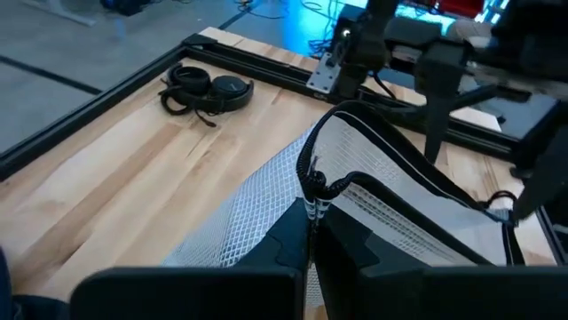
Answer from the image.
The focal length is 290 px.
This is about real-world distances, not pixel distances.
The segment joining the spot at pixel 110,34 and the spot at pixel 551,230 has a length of 3.154 metres.
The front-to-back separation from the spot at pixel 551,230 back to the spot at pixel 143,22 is 2.363 metres.
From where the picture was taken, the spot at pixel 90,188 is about 0.367 metres away.
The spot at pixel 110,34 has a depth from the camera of 2.548 metres.
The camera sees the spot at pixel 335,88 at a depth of 0.604 metres.
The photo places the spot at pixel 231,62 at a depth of 0.623 metres.
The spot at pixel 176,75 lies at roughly 0.520 metres from the camera.
